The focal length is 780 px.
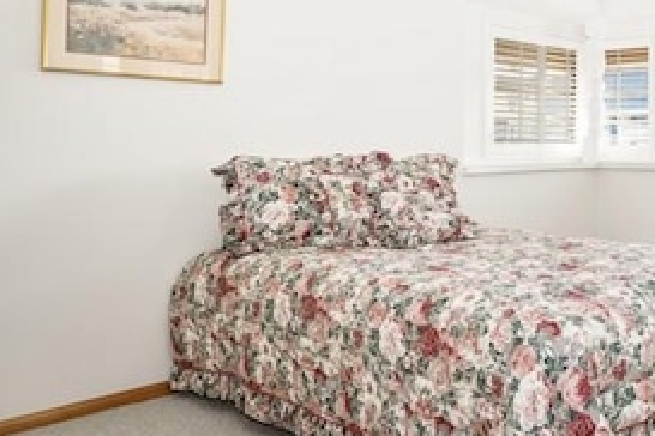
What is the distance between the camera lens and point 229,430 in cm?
316

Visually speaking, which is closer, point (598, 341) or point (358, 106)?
point (598, 341)

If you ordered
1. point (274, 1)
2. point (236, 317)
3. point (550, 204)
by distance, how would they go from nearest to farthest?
point (236, 317)
point (274, 1)
point (550, 204)

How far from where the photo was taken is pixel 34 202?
128 inches

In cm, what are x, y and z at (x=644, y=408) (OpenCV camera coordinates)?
(89, 54, 211)

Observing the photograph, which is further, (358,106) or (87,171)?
(358,106)

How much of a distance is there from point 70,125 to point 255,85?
2.81 ft

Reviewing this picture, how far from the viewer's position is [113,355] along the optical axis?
3.51 m

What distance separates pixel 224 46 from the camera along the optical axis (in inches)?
144

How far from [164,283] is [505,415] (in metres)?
2.01

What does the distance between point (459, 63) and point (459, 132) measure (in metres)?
0.42

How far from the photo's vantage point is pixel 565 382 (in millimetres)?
1957

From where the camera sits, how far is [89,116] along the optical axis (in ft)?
11.0

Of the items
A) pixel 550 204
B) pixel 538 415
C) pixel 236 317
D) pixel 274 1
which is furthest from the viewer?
pixel 550 204

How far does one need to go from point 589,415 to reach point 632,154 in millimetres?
3887

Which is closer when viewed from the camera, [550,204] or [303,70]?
[303,70]

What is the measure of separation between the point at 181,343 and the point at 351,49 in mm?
1680

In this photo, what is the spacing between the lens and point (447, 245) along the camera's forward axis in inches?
134

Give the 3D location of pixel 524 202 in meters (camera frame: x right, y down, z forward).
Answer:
(1.30, -0.10, 5.02)

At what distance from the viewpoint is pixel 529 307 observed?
83.9 inches

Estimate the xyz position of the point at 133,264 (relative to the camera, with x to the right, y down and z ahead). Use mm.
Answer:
(-790, 186, 3527)

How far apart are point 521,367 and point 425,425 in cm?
45

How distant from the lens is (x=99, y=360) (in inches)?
137
